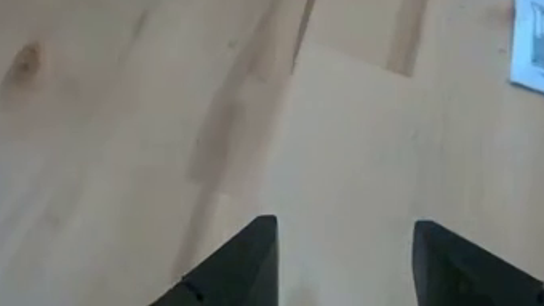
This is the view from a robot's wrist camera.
Query: What's the range from the camera to pixel (429, 241)? Measure in cm.
Result: 9.3 cm.
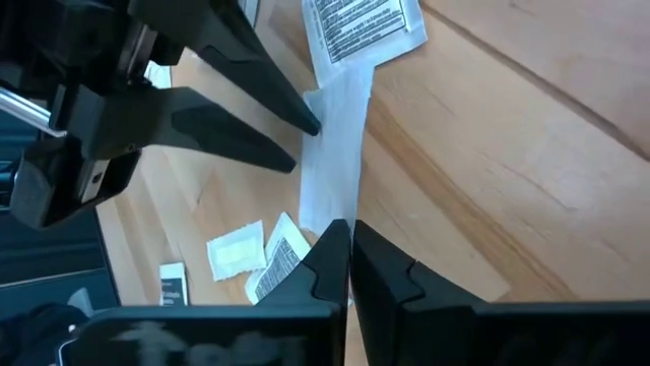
Query: What's the range from the camera to pixel (298, 123)? Measure in cm.
Result: 13.3 cm.
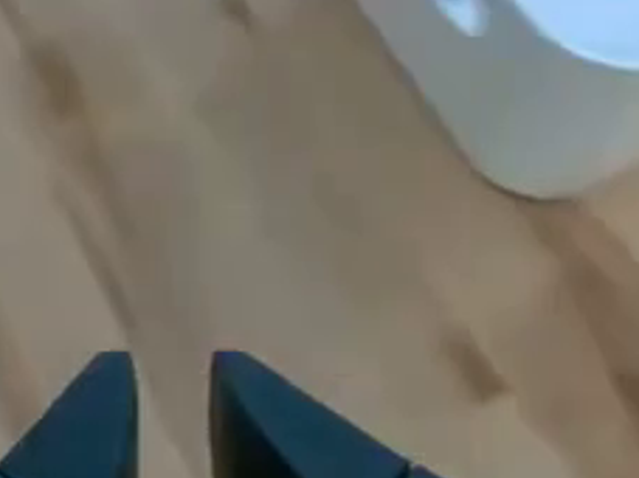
Query: What's the range from the camera to pixel (167, 321)? Measure in cm.
Result: 27.0 cm.
